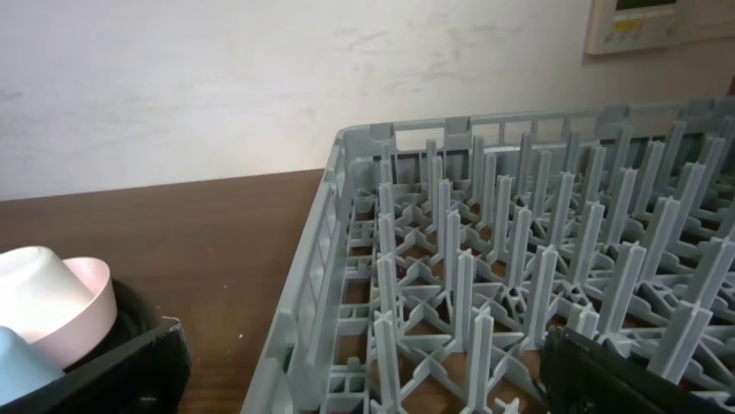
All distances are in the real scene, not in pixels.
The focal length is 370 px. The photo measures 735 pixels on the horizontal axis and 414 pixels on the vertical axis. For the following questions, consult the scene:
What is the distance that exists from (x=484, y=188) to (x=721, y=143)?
0.232 meters

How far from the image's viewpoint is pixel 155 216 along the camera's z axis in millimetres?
544

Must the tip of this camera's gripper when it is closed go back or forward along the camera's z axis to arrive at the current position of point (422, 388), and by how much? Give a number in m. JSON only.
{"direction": "forward", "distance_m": 0.160}

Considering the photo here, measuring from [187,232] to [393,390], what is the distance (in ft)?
1.246

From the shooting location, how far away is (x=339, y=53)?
1.778ft

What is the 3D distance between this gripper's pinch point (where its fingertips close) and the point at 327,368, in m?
0.179

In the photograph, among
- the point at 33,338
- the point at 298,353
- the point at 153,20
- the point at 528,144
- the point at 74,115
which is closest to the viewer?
the point at 298,353

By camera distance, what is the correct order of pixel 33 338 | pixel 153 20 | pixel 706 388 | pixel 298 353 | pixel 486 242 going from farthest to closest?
pixel 153 20 > pixel 486 242 > pixel 33 338 > pixel 706 388 > pixel 298 353

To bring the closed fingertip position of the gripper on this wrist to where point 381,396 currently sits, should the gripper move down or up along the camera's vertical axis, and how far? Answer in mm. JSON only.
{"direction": "down", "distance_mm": 79}

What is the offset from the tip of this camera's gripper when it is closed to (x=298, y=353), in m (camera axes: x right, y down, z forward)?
(-0.037, 0.048, 0.113)

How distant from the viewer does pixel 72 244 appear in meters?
0.498

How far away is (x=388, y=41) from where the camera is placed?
1.753 ft

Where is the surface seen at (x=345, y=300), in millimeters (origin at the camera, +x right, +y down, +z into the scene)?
(-17, 86, 336)

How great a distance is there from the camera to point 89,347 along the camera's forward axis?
0.305 m

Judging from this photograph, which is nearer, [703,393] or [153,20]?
[703,393]

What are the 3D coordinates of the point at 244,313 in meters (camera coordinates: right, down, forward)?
(-0.114, 0.102, 0.353)

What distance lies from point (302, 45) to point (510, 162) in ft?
1.092

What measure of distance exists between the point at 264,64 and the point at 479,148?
1.094 feet

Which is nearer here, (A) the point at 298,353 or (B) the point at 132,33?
(A) the point at 298,353

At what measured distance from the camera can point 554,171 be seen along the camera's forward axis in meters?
0.454

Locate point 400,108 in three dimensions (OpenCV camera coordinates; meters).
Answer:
(0.056, -0.151, 0.581)

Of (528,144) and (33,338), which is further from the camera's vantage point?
(528,144)

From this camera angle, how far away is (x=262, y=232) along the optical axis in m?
0.475

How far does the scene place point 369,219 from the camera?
0.448 meters

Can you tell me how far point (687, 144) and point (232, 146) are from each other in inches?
24.68

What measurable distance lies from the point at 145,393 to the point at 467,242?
1.154ft

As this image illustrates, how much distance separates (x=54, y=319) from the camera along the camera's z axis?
29.7cm
